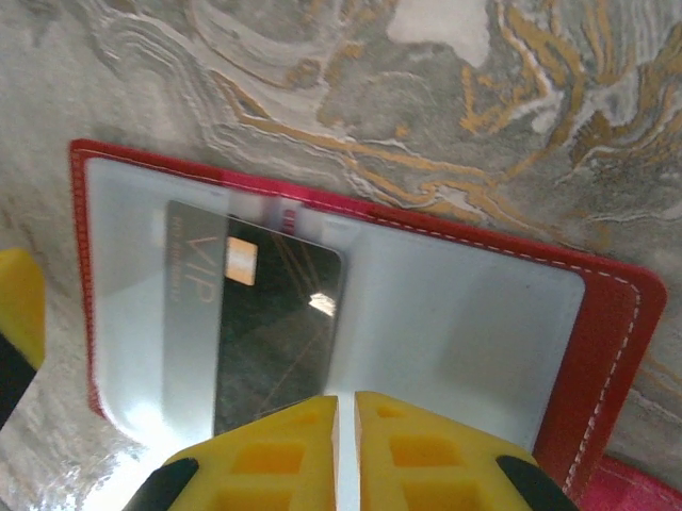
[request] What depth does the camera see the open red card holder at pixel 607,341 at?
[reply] Roughly 8.1 centimetres
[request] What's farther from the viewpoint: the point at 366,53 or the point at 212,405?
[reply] The point at 212,405
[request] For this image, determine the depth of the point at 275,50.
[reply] Roughly 9.9 centimetres
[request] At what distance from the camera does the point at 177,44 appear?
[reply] Roughly 11.1 centimetres
